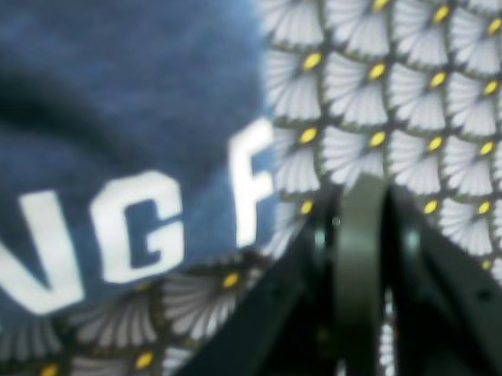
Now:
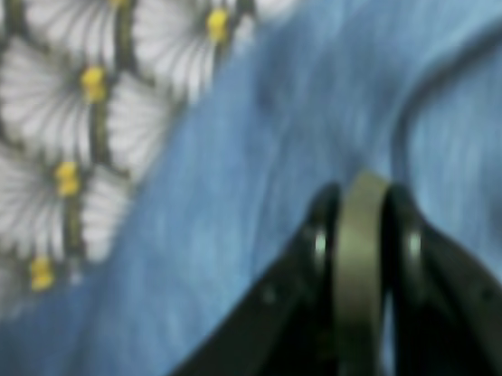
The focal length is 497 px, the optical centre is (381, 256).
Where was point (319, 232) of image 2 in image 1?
on the gripper
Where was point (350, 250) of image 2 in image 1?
moved
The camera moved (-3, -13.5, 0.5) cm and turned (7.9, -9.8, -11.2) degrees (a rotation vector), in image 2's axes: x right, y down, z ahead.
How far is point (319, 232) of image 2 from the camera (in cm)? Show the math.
Same point in image 1: it moves with the camera, so can't triangulate
Depth by eye: about 9.7 cm
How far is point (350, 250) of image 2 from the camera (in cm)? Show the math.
Same point in image 1: it moved, so can't triangulate
Depth by eye: about 9.6 cm
